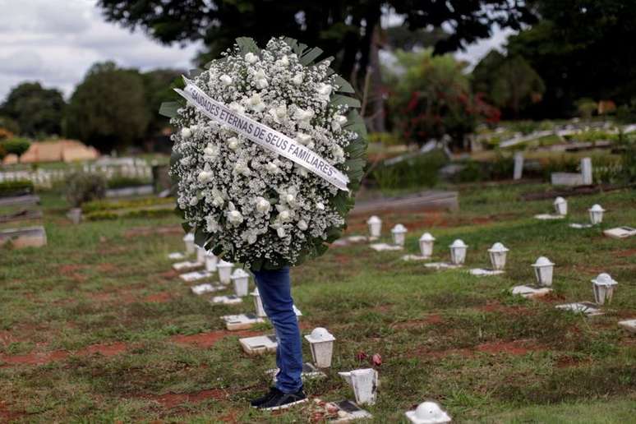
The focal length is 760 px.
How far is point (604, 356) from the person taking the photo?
523cm

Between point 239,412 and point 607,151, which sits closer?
point 239,412

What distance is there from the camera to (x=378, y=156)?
68.7 feet

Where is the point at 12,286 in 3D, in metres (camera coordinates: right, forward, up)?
(-3.86, 9.59, -0.94)

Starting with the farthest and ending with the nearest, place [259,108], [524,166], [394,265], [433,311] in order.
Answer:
[524,166] > [394,265] > [433,311] > [259,108]

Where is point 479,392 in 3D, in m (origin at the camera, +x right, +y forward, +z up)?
(1.01, 4.72, -1.12)

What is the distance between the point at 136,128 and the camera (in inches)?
1679

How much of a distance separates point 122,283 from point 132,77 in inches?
1420

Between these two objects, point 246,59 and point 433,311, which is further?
point 433,311

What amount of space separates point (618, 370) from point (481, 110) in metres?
20.2

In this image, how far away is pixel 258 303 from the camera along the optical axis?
718 centimetres

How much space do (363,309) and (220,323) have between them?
1359 millimetres

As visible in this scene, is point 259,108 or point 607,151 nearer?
point 259,108

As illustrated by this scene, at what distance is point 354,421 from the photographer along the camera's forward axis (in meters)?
4.28

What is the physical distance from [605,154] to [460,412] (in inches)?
584

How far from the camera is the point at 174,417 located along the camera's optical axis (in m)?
4.69

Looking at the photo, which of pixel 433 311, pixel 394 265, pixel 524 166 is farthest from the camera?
pixel 524 166

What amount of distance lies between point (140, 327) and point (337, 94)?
11.2 feet

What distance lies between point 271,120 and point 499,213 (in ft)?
30.9

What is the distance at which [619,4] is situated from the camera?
1320 cm

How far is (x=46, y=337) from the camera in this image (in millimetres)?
6992

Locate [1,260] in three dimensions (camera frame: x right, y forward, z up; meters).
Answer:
(-4.81, 11.51, -0.74)

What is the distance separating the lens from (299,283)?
28.9ft
